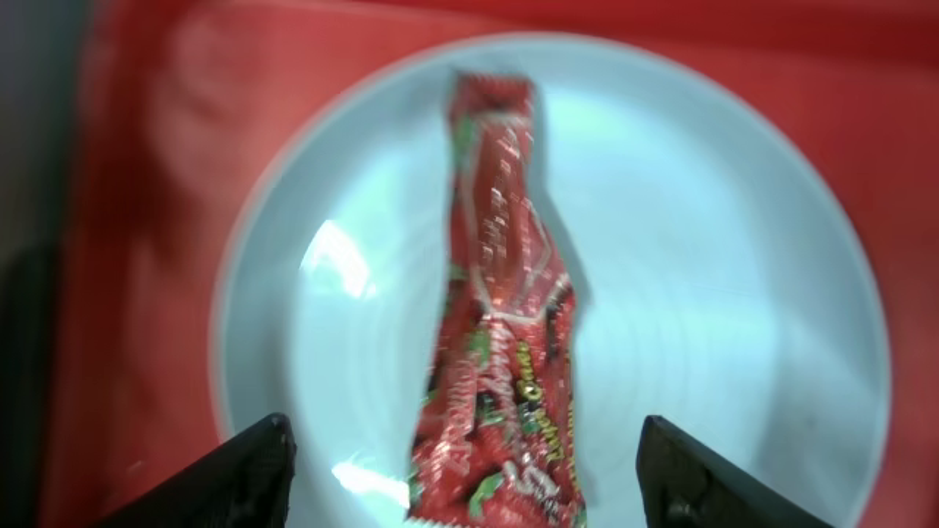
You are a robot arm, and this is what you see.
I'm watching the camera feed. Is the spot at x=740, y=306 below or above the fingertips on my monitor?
above
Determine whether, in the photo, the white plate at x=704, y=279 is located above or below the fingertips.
above
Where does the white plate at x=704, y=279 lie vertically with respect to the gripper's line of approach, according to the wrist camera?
up 12 mm
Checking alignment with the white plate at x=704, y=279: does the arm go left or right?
right
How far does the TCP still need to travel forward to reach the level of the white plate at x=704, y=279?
about 47 mm
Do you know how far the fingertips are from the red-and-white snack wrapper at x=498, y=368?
about 46 mm
